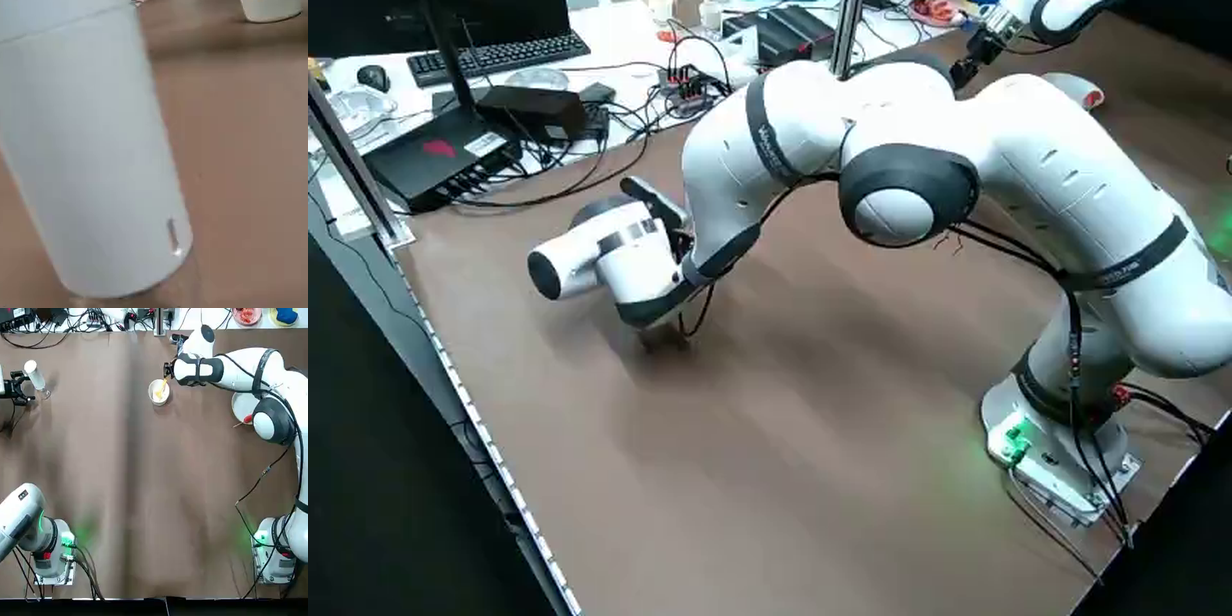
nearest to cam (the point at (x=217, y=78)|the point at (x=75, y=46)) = The point at (x=75, y=46)
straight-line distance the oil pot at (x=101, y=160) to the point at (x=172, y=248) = 0.046 m
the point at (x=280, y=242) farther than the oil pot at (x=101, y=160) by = 0.121 m
